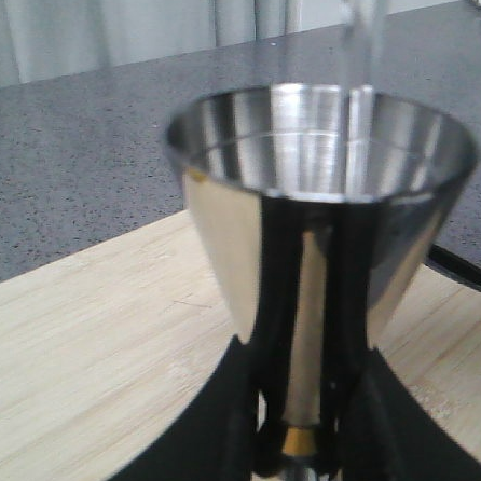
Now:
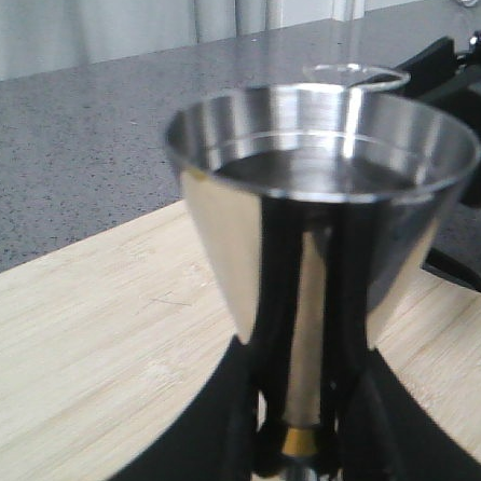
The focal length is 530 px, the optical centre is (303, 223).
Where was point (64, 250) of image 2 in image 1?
[87, 251]
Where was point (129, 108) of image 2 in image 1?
[150, 111]
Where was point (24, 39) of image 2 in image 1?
[47, 42]
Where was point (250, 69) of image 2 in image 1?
[269, 73]
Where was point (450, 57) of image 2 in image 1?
moved
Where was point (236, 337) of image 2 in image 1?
on the gripper
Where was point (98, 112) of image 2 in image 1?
[120, 115]
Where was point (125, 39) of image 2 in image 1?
[146, 42]
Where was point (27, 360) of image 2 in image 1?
[52, 359]
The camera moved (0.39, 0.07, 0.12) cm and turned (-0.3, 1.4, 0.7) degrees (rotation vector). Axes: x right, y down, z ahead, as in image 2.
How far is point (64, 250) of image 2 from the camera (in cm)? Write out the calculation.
In image 1: (87, 251)
Lens distortion: small
Corrected for the turn = (87, 251) rotated by (0.3, -1.4, -0.7) degrees = (72, 251)
Shift in x = 72 − 64 = 8 px, too small to triangulate
Estimated depth ≈ 29.1 cm
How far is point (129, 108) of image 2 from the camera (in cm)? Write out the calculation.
In image 1: (150, 111)
Lens distortion: small
Corrected for the turn = (150, 111) rotated by (0.3, -1.4, -0.7) degrees = (134, 109)
Shift in x = 134 − 129 = 5 px, too small to triangulate
Estimated depth ≈ 49.9 cm
